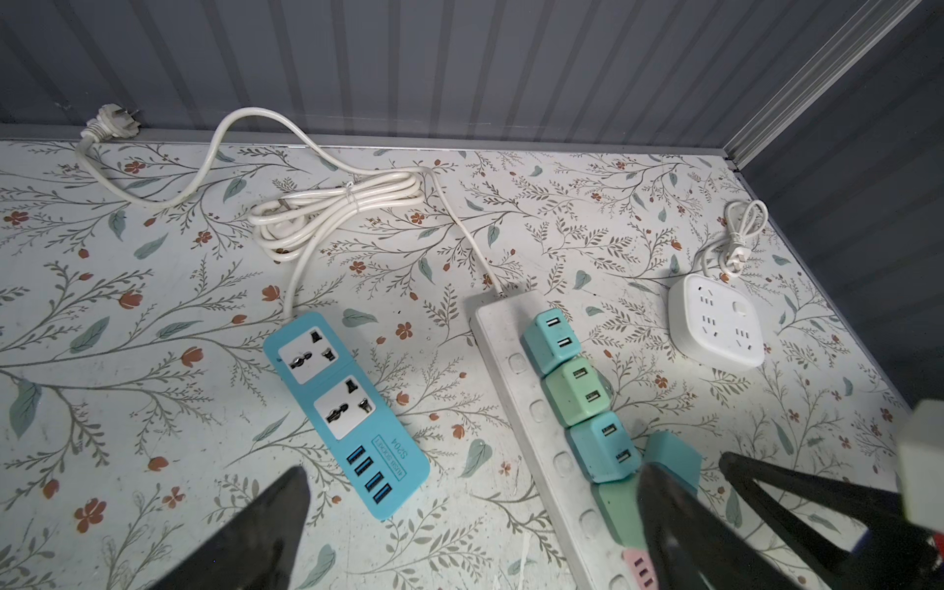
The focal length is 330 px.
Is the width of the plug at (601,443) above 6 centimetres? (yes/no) no
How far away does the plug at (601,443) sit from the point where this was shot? 23.8 centimetres
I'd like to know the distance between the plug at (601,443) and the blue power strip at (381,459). 15.9 centimetres
